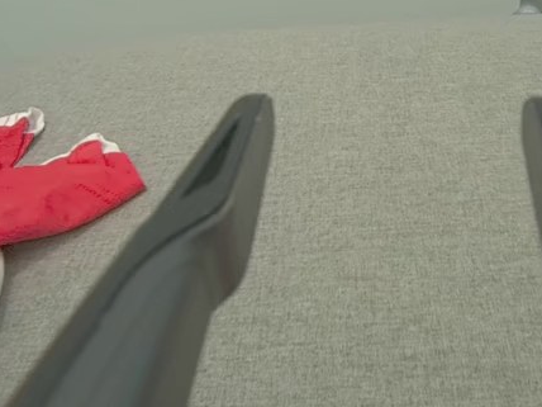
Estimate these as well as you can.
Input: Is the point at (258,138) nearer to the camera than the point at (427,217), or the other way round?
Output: The point at (258,138).
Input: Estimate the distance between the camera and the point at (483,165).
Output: 11.8 inches.
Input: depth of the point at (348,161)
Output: 12.6 inches.
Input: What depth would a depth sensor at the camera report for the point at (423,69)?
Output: 15.0 inches.
